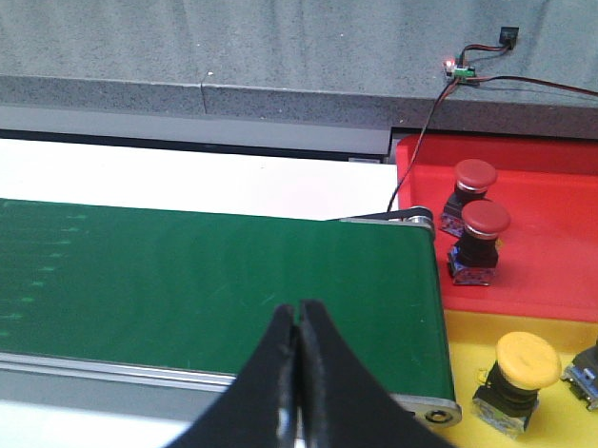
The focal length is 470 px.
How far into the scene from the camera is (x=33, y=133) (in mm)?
628

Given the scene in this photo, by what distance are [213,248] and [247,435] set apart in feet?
1.050

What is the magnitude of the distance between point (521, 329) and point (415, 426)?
1.171ft

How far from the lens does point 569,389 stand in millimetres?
363

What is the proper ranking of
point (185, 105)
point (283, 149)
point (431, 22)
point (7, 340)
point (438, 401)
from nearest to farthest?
1. point (438, 401)
2. point (7, 340)
3. point (185, 105)
4. point (283, 149)
5. point (431, 22)

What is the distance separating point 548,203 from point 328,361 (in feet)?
1.667

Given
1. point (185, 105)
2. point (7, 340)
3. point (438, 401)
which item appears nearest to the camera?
point (438, 401)

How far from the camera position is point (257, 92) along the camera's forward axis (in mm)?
524

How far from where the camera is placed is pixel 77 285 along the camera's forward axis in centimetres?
35.4

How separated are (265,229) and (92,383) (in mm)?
173

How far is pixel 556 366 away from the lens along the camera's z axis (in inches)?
11.58

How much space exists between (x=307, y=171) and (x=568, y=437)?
0.361 meters

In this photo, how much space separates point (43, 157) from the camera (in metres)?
0.596

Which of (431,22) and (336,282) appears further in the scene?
(431,22)

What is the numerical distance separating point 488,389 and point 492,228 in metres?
0.125

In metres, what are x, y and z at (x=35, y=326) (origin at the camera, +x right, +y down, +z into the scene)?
(-0.182, 0.071, 0.328)

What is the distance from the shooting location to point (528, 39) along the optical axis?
61.5 centimetres

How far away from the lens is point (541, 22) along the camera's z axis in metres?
0.657

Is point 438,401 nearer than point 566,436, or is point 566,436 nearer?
point 438,401

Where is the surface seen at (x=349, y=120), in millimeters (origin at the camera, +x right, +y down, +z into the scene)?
(58, -119, 535)

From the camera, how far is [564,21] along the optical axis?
66.0 centimetres

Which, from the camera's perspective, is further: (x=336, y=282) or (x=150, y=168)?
(x=150, y=168)

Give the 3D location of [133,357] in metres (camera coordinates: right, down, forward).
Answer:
(-0.108, 0.087, 0.310)
